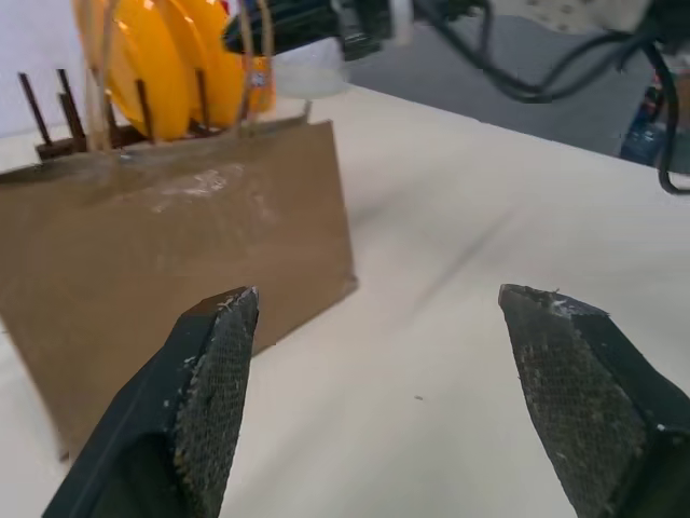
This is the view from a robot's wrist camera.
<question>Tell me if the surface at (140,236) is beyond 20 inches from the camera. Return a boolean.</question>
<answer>False</answer>
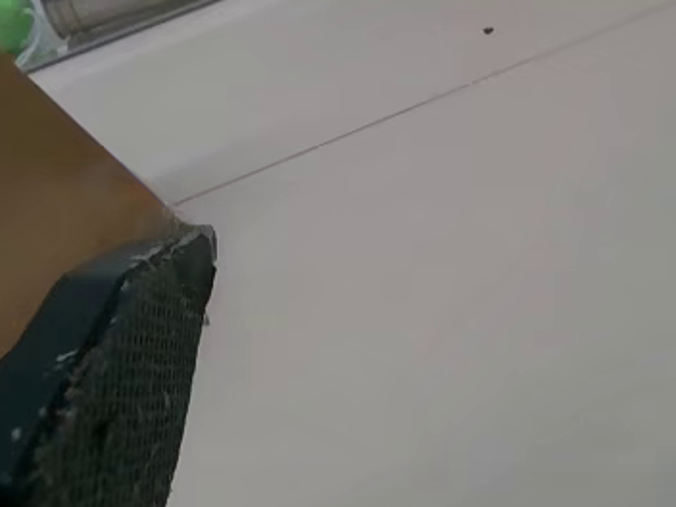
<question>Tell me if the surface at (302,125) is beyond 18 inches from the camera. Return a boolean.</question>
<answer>False</answer>
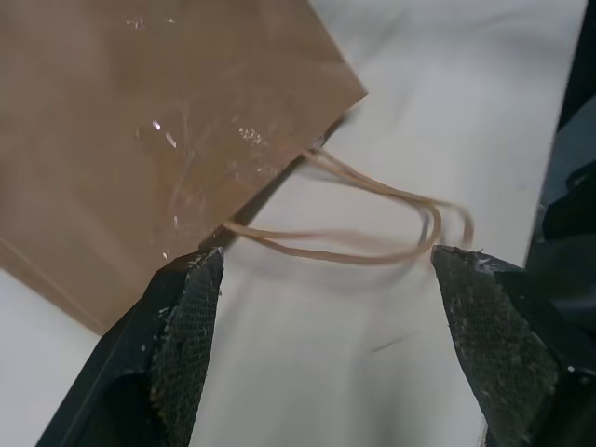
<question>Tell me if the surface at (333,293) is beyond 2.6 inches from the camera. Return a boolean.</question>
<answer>True</answer>
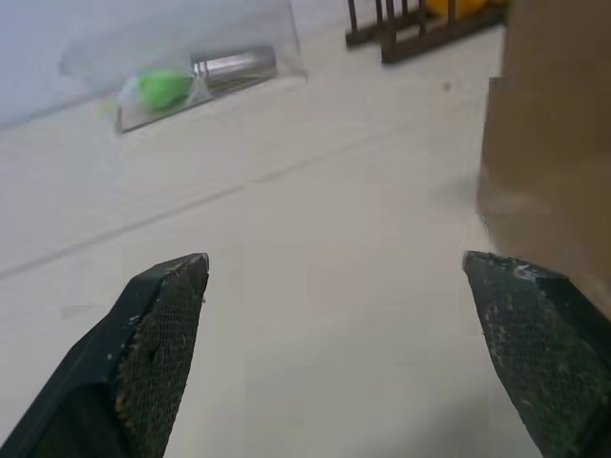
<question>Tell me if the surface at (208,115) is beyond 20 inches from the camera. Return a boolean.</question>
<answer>False</answer>
